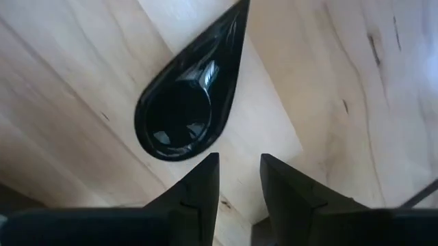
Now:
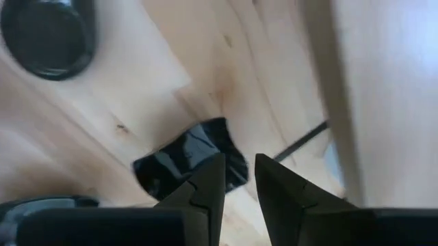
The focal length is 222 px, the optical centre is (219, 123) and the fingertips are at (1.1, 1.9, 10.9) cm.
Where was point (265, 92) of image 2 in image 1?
[374, 157]
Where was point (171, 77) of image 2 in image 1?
[283, 148]
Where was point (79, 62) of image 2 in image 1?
[204, 141]
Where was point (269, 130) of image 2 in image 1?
[371, 196]
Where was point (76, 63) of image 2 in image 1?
[199, 143]
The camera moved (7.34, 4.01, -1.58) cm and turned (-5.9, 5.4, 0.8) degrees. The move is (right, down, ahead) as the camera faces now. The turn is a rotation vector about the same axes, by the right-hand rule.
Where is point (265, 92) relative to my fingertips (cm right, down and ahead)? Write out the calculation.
Match in image 1: (374, 157)
Lens distortion: small
Corrected for the turn = (374, 157) rotated by (5.9, -5.4, -0.8) degrees = (344, 131)
Disparity in x = 344 - 265 = 79 px
Pixels from centre = 344 - 219 = 125 px
Depth = (focal length · move right - pixels from centre · move ahead) / disparity = (222 · 7.34 - 125 · (-1.58)) / 79 = (1629.48 - (-197.5)) / 79 = 1826.98 / 79 = 23.1 cm
Right of the camera = (x - centre x) · depth / focal length = (265 - 219) · 23.1 / 222 = 4.8 cm
Down from the camera = (y - centre y) · depth / focal length = (92 - 123) · 23.1 / 222 = -3.2 cm
Offset = (right, down, depth) - fingertips = (4.8, -3.2, 23.1) - (1.1, 1.9, 10.9) = (3.7, -5.1, 12.2) cm
If I closed now, would that point be between the fingertips? no
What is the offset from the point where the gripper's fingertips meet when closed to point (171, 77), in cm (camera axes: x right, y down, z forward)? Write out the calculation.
Match in image 1: (283, 148)
Lens distortion: small
Corrected for the turn = (283, 148) rotated by (5.9, -5.4, -0.8) degrees = (261, 124)
Disparity in x = 261 - 171 = 90 px
Pixels from centre = 261 - 219 = 42 px
Depth = (focal length · move right - pixels from centre · move ahead) / disparity = (222 · 7.34 - 42 · (-1.58)) / 90 = (1629.48 - (-66.36)) / 90 = 1695.84 / 90 = 18.8 cm
Right of the camera = (x - centre x) · depth / focal length = (171 - 219) · 18.8 / 222 = -4.1 cm
Down from the camera = (y - centre y) · depth / focal length = (77 - 123) · 18.8 / 222 = -3.9 cm
Offset = (right, down, depth) - fingertips = (-4.1, -3.9, 18.8) - (1.1, 1.9, 10.9) = (-5.2, -5.8, 7.9) cm
If I closed now, would that point be between the fingertips? no
